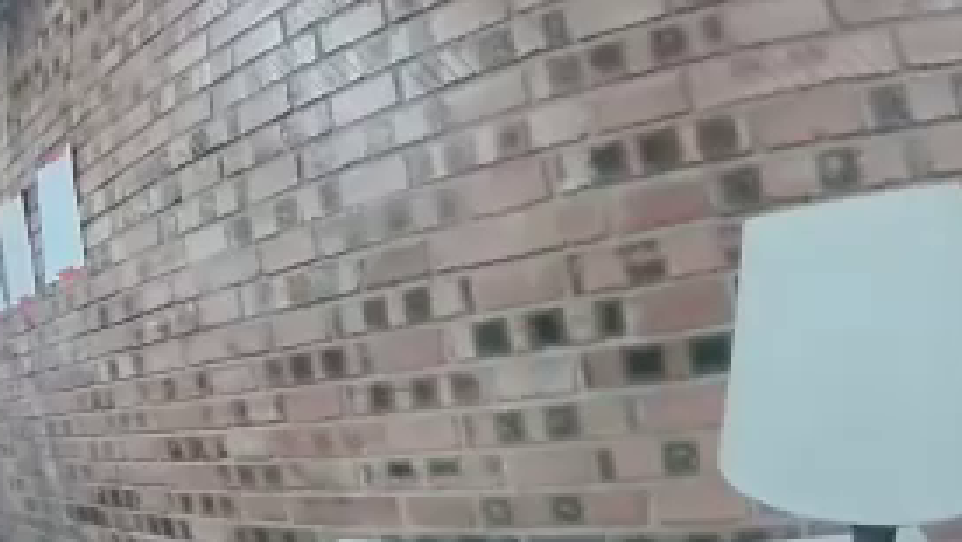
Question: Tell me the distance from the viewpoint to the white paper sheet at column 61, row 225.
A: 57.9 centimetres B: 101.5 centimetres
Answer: B

